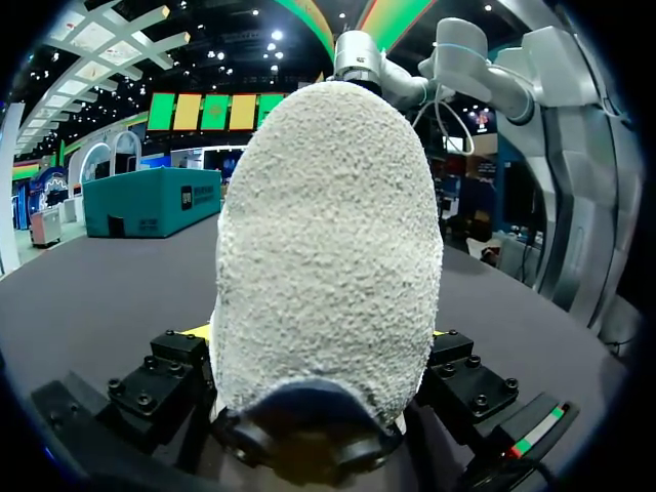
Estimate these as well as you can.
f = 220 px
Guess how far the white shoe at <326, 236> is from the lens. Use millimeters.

51 mm.

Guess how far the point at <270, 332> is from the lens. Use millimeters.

50 mm.

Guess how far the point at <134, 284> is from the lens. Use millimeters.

178 mm.

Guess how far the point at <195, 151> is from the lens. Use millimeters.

4292 mm.

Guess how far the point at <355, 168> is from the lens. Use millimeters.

52 mm.

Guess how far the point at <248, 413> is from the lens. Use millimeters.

45 mm.

